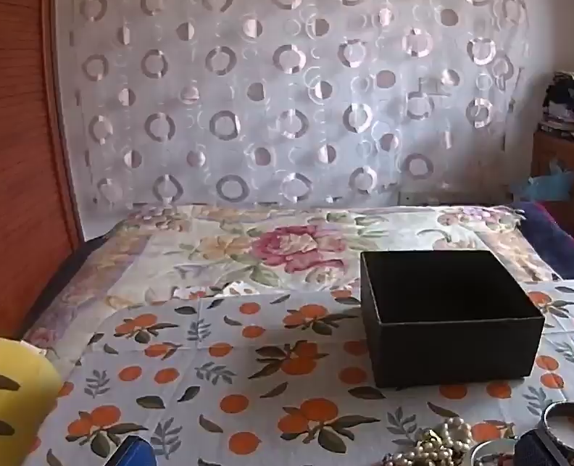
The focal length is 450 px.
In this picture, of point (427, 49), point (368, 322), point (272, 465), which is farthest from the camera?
point (427, 49)

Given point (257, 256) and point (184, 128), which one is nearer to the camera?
point (257, 256)

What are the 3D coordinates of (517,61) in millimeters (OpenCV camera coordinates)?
(1142, -940, 1977)

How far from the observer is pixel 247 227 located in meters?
1.424

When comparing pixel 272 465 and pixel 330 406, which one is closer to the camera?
pixel 272 465

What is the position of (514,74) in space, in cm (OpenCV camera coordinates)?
(113.0, -87.2, 199.8)

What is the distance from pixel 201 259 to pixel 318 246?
33.1 centimetres

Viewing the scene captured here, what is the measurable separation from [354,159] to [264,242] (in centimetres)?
105.6

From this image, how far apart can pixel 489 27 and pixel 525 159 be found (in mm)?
740

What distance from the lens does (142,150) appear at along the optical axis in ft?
7.115

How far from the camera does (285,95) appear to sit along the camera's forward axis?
2093 mm

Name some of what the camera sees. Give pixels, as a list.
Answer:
- open black box (448, 318)

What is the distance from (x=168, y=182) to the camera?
87.90 inches

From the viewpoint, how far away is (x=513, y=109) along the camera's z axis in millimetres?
2072

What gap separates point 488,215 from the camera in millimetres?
1439

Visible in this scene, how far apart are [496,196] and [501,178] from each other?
0.103 m

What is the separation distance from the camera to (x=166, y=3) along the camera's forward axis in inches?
75.62

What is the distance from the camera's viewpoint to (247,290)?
1.015 meters
